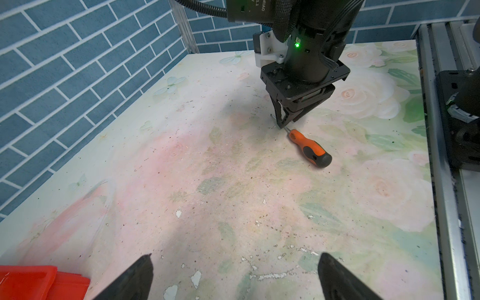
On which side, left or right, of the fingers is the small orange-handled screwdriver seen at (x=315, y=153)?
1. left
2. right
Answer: 2.
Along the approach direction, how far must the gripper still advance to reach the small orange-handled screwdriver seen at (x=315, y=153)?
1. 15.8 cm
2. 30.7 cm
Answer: 1.
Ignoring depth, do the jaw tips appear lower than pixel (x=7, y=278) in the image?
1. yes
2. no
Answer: 2.
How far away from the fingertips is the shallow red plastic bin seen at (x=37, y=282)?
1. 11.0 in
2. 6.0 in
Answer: 1.
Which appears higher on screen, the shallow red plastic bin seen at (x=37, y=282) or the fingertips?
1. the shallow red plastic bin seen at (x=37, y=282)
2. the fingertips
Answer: 2.
